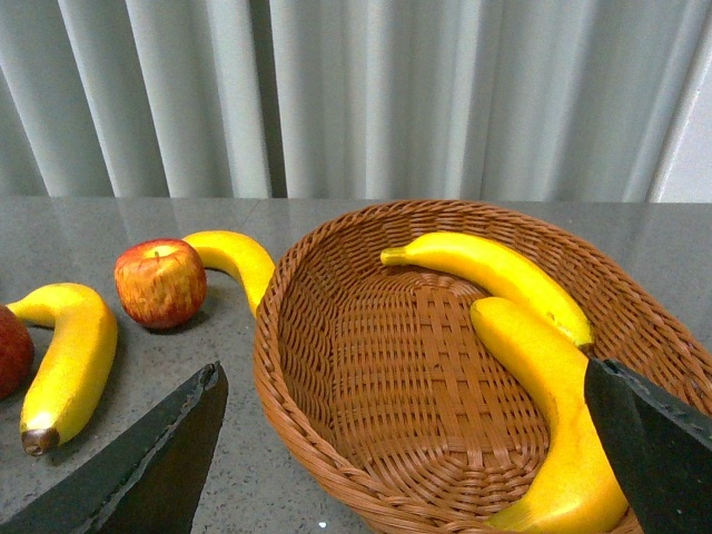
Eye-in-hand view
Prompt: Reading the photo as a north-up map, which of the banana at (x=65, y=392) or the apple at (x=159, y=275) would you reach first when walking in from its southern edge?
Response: the banana

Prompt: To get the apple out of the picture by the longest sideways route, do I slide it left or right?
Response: right

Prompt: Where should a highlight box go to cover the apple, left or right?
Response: left

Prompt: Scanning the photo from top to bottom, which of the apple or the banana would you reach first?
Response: the apple

